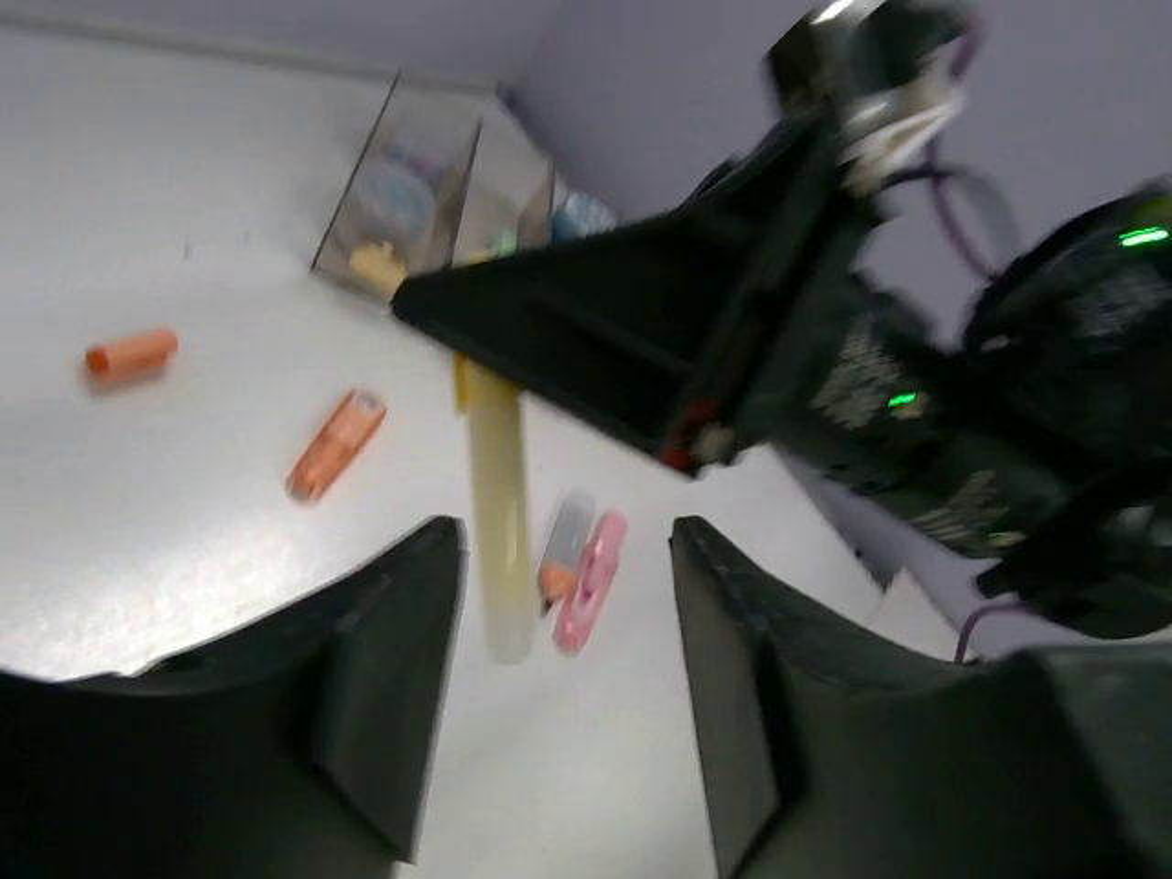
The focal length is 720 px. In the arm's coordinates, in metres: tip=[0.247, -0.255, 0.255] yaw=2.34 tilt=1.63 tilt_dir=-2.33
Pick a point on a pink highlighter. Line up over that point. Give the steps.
Pink highlighter: at (579, 612)
Spot straight below the gripper: (244, 819)
Error right in the picture ≈ 0.161 m
Error up in the picture ≈ 0.148 m
Picture right, in the arm's axes = (cos(yaw), sin(yaw)) = (cos(2.34), sin(2.34)) = (-0.696, 0.718)
Picture up, in the arm's axes = (-sin(yaw), cos(yaw)) = (-0.718, -0.696)
Move = error right × picture right + error up × picture up = 0.161 × (-0.696, 0.718) + 0.148 × (-0.718, -0.696) = (-0.218, 0.013) m
Target = tip + move = (0.247, -0.255) + (-0.218, 0.013) = (0.029, -0.242) m
Distance to move = √((-0.218)² + 0.013²) = 0.218 m
Lined up already (within 0.02 m)? 0.218 ≥ 0.02, so no
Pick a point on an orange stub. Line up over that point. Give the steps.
Orange stub: at (359, 412)
Spot straight below the gripper: (244, 819)
Error right in the picture ≈ -0.007 m, ignoring height (the point only appears right of the landing spot because of the viewpoint)
Error up in the picture ≈ 0.224 m
Picture right, in the arm's axes = (cos(yaw), sin(yaw)) = (cos(2.34), sin(2.34)) = (-0.696, 0.718)
Picture up, in the arm's axes = (-sin(yaw), cos(yaw)) = (-0.718, -0.696)
Move = error right × picture right + error up × picture up = -0.007 × (-0.696, 0.718) + 0.224 × (-0.718, -0.696) = (-0.156, -0.161) m
Target = tip + move = (0.247, -0.255) + (-0.156, -0.161) = (0.091, -0.416) m
Distance to move = √((-0.156)² + (-0.161)²) = 0.224 m
Lined up already (within 0.02 m)? 0.224 ≥ 0.02, so no
